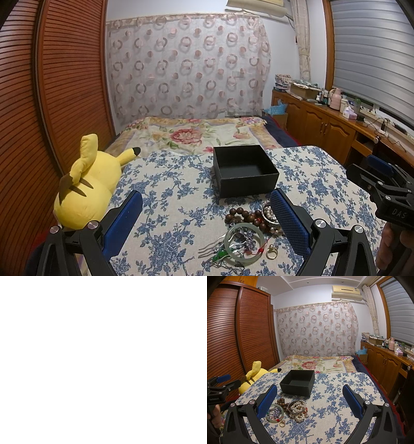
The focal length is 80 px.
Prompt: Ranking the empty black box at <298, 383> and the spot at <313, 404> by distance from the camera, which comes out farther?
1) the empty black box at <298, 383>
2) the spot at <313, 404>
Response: 1

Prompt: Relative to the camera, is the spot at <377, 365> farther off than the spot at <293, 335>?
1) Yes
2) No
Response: 2

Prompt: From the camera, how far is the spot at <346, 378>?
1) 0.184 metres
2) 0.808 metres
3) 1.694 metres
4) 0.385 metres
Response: 4

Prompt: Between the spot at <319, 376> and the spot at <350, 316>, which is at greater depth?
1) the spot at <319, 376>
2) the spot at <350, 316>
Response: 2

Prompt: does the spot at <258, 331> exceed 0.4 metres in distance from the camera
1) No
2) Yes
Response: 2

